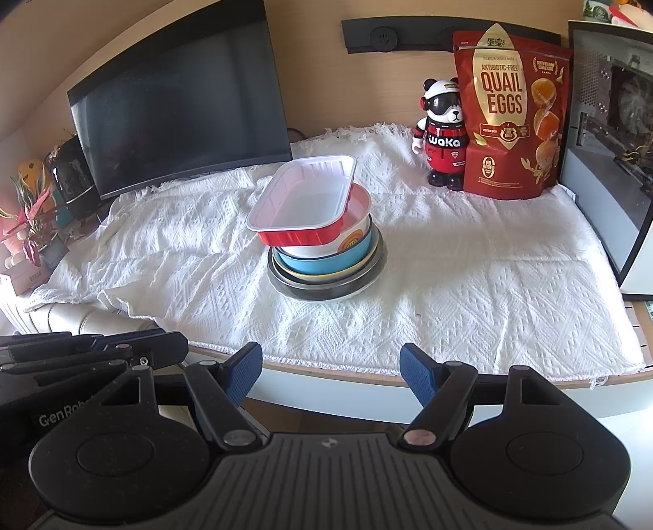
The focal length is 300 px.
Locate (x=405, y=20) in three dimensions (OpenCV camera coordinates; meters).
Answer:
(0.162, -0.515, 0.472)

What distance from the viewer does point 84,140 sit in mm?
707

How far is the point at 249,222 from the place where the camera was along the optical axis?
344mm

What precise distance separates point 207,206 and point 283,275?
13.62 inches

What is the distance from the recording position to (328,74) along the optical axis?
2.021 feet

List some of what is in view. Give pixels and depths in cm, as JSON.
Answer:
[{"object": "white bowl", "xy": [355, 241], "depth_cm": 38.3}, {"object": "red rectangular tray", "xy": [303, 202], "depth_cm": 41.8}, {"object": "blue bowl", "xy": [326, 263], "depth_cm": 38.7}, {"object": "dark monitor", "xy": [178, 105], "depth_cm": 61.1}, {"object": "dark metal plate", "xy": [330, 286], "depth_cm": 40.1}, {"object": "red quail-egg bag", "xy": [509, 117], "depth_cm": 44.6}]

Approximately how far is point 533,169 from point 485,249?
9.31 inches

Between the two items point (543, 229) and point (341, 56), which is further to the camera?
point (341, 56)

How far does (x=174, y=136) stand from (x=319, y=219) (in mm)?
546

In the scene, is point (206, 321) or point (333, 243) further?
point (206, 321)

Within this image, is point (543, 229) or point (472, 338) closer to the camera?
point (472, 338)

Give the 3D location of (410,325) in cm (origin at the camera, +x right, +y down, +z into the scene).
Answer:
(11.1, 8.0, 39.0)

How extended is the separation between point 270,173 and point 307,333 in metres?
0.408

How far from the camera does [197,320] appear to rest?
0.460 metres

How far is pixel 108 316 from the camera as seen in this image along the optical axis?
0.454 m

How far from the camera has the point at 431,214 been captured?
56.2 cm

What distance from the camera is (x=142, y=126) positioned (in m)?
0.658

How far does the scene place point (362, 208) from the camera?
387 mm
